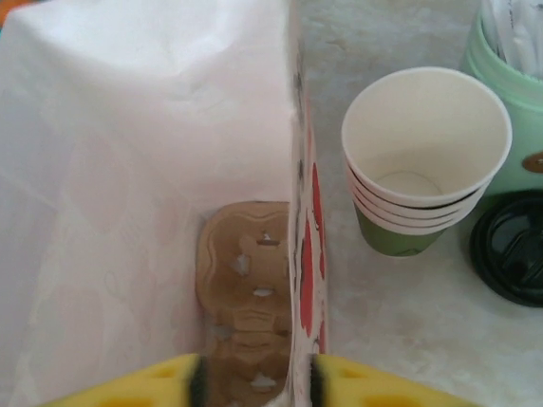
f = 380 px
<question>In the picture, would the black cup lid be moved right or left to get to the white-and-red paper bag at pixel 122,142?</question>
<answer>left</answer>
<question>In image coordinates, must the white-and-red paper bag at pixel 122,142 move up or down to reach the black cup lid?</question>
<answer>down</answer>
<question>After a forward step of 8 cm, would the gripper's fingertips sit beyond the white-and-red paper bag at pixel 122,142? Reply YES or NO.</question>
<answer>NO</answer>
